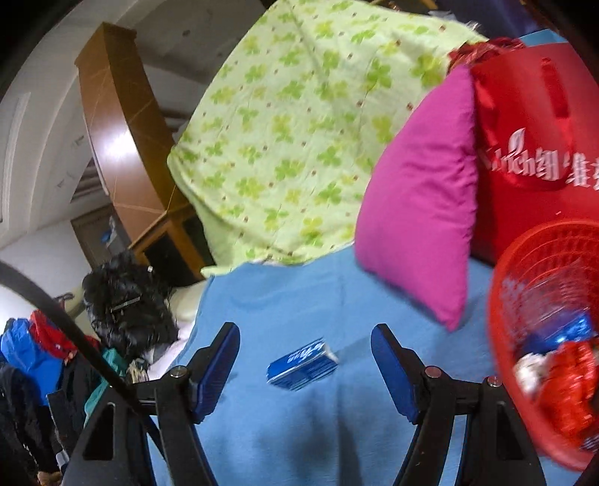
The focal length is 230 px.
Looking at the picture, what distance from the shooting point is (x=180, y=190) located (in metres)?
1.079

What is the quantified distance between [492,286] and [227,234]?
3.708 feet

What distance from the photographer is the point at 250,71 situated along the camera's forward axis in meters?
0.802

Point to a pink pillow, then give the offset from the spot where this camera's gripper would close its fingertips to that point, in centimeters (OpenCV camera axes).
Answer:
(419,209), offset (15.7, -11.1, 15.1)

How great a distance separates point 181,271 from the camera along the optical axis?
1080mm

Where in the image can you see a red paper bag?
(539,123)

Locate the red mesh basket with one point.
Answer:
(532, 262)

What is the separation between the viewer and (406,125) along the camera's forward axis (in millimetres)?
335

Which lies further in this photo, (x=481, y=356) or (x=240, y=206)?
(x=240, y=206)

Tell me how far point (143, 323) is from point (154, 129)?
42.89 inches

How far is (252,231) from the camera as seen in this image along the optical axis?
941 mm

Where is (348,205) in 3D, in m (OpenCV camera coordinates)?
(0.173, -0.231, 0.866)

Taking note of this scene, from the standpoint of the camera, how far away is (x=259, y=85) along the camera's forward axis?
828 millimetres

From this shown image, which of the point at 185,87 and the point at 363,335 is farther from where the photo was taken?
the point at 185,87

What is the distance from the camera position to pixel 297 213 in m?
0.937

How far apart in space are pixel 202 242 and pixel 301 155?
0.674 metres

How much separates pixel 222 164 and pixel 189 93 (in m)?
2.831

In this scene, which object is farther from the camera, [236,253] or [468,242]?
[236,253]

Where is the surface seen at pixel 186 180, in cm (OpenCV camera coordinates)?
(-58.4, -41.8, 98.6)

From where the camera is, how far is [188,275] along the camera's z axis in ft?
3.555
